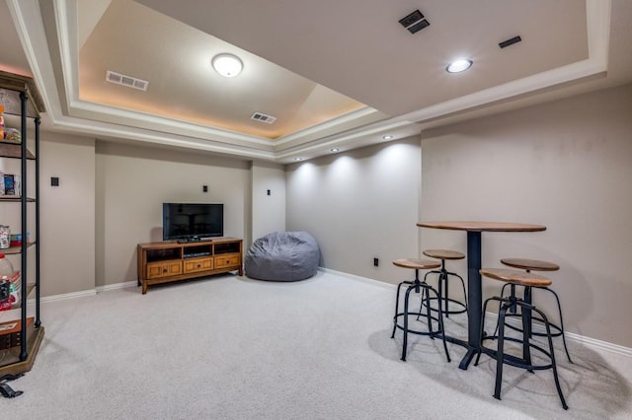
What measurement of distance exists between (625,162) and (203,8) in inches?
136

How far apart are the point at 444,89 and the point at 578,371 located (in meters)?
2.60

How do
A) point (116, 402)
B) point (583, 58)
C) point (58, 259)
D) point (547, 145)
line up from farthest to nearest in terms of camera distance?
point (58, 259)
point (547, 145)
point (583, 58)
point (116, 402)

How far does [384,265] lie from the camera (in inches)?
170

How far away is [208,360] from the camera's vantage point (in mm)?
2242

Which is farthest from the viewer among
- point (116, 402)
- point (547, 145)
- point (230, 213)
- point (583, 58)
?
point (230, 213)

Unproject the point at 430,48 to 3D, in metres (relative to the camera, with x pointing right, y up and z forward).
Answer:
(0.84, 1.18, 2.01)

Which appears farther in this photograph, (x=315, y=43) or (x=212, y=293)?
(x=212, y=293)

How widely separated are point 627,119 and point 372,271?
10.7ft

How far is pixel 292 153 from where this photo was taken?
17.1ft

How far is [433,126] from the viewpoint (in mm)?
3553

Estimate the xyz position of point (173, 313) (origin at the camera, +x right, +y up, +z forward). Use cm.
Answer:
(-168, -121, 324)

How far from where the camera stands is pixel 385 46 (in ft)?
6.54

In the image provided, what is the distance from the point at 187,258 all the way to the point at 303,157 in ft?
9.13

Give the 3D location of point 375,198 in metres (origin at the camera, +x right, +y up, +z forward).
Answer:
(0.96, 0.18, 4.44)

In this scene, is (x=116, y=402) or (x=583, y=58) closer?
(x=116, y=402)

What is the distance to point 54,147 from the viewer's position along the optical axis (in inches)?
143

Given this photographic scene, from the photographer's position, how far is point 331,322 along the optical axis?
2961 mm

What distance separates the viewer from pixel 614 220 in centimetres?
239

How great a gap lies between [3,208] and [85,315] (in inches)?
66.1

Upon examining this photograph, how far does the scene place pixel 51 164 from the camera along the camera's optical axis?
361cm

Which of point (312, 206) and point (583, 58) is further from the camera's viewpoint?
point (312, 206)

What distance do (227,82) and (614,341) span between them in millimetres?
4954
